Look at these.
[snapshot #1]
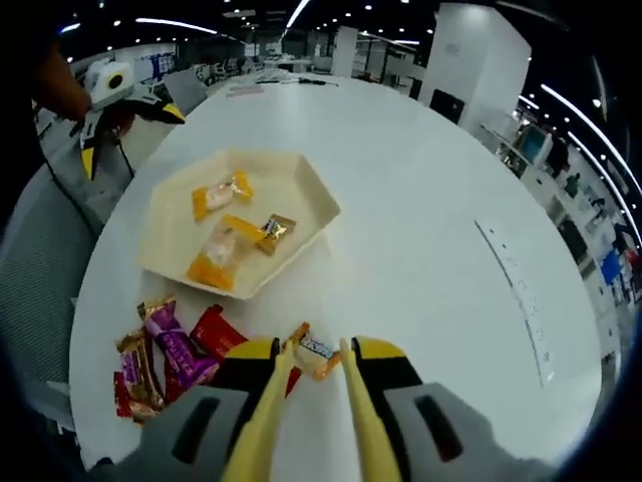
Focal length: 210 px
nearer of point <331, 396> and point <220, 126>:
point <331, 396>
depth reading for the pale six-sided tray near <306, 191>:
238 millimeters
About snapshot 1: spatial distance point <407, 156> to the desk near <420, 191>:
128 millimeters
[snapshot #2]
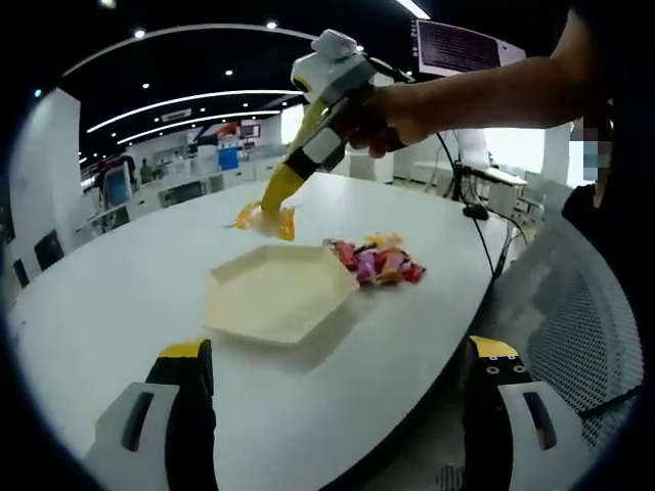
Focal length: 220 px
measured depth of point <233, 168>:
2279 millimeters
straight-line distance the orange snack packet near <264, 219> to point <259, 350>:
144 millimeters
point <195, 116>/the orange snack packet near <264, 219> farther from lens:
point <195, 116>
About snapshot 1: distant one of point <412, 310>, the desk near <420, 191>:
the desk near <420, 191>
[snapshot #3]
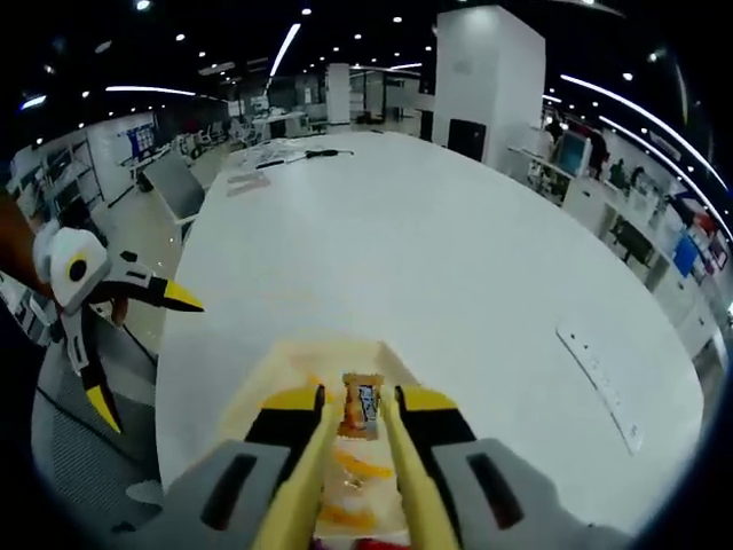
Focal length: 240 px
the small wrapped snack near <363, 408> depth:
121 millimeters
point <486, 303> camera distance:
332 millimeters
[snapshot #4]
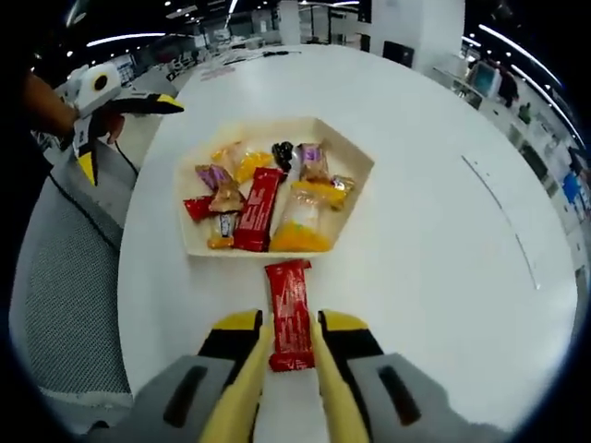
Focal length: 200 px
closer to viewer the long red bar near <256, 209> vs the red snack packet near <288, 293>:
the red snack packet
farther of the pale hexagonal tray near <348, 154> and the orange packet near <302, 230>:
the pale hexagonal tray
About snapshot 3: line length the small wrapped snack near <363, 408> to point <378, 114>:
6558 millimeters
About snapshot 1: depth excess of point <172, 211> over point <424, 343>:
55 millimeters
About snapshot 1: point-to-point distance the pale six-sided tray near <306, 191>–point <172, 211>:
167 millimeters
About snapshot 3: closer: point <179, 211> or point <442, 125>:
point <179, 211>
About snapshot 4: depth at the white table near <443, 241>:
165 millimeters
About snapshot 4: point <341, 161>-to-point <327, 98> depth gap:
130 millimeters
